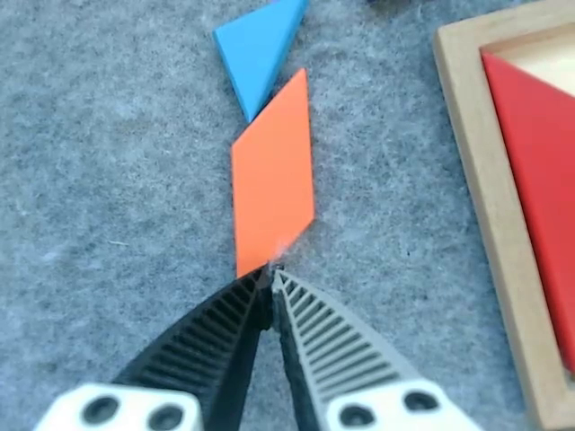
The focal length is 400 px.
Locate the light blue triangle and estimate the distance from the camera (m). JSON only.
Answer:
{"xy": [260, 45], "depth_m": 0.129}

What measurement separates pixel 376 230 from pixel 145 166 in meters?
0.080

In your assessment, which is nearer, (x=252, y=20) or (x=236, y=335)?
(x=236, y=335)

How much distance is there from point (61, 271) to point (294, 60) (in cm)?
10.6

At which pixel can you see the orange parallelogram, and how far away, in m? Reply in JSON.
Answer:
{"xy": [272, 184], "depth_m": 0.124}

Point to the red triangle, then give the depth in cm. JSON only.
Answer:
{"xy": [539, 135], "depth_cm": 11.6}

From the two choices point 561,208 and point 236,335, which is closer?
point 236,335

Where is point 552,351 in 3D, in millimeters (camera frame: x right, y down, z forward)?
(74, 38, 113)

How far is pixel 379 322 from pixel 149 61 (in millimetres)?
116

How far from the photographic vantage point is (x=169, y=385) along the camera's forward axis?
0.254 feet

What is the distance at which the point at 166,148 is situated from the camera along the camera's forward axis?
0.452 ft

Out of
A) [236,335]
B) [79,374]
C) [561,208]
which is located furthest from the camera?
[79,374]

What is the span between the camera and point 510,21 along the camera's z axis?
12.0cm

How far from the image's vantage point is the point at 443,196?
0.127m

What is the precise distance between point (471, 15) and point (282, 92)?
6.6 centimetres

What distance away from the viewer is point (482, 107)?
11.9cm

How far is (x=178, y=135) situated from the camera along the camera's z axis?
0.451 feet

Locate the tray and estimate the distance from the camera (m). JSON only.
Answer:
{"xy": [472, 180], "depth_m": 0.120}

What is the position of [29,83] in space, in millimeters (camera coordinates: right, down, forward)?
(-92, -47, 145)

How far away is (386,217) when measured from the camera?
0.129 m

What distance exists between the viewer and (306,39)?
0.444ft
